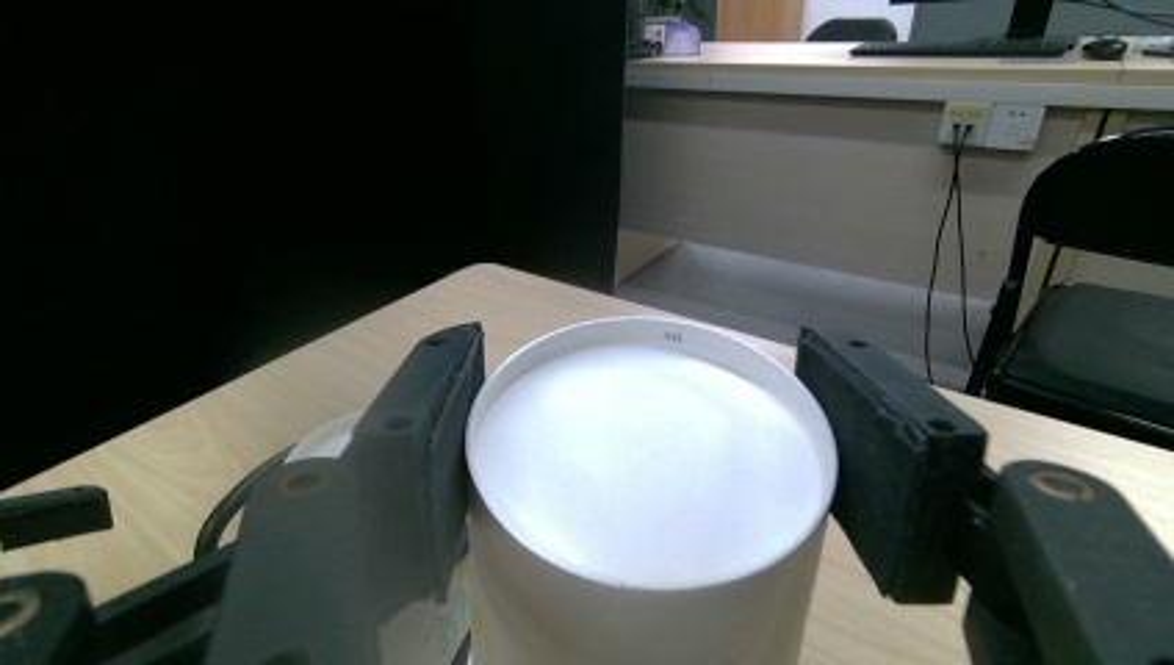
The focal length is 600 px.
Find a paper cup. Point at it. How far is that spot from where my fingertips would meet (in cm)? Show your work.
Where the fingertips would meet: pixel (633, 367), depth ≈ 11.2 cm
Paper cup: pixel (649, 441), depth ≈ 8.6 cm
Forward = object depth − fingertip depth = 8.6 − 11.2 = -2.6 cm
Right of the fingertips ≈ 0.0 cm
Down from the fingertips ≈ 0.9 cm
Distance = √(forward² + right² + down²) = √((-2.6)² + 0.0² + 0.9²) = 2.8 cm
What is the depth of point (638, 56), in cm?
175.6
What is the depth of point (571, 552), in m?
0.072
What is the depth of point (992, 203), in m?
1.276
